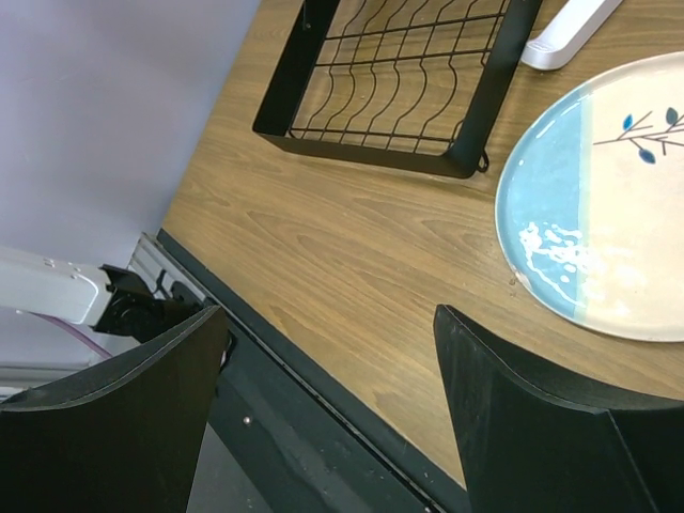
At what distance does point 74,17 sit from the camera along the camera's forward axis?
611mm

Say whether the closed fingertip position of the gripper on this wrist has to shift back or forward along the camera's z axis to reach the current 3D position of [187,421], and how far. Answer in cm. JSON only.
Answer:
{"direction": "back", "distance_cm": 3.8}

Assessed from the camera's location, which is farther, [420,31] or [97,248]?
[97,248]

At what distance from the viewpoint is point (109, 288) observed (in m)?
0.50

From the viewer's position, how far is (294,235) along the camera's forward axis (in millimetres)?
532

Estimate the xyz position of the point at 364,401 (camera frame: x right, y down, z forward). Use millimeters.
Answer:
(20, 139, 408)

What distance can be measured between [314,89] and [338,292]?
10.66 inches

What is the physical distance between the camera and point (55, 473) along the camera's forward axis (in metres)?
0.06

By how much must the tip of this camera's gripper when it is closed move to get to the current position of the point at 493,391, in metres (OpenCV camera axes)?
(0.037, 0.008, -0.061)

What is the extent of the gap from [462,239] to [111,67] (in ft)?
2.05

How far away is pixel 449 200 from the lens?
1.321 ft

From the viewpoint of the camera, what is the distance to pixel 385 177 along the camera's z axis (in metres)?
0.46

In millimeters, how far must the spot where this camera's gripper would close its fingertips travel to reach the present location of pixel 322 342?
321

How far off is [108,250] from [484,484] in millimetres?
834

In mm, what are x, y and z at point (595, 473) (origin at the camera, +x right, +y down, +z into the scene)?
(34, 29, 56)

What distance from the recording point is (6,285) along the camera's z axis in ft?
1.40

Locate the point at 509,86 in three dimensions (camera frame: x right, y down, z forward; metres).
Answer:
(0.146, -0.153, 0.369)

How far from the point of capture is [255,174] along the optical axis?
2.030ft

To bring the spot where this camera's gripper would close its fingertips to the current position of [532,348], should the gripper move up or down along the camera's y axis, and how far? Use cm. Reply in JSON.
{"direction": "down", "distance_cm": 5.0}

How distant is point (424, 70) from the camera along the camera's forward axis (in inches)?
17.20

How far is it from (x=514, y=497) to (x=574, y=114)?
344mm

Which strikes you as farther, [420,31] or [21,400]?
[420,31]

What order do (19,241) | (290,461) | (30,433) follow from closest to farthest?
(30,433) < (290,461) < (19,241)

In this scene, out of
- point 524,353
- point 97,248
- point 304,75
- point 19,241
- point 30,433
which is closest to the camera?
point 30,433

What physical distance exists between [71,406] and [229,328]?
1.713ft

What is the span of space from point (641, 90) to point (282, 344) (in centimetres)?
42.0

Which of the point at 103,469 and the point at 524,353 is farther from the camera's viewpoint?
the point at 524,353
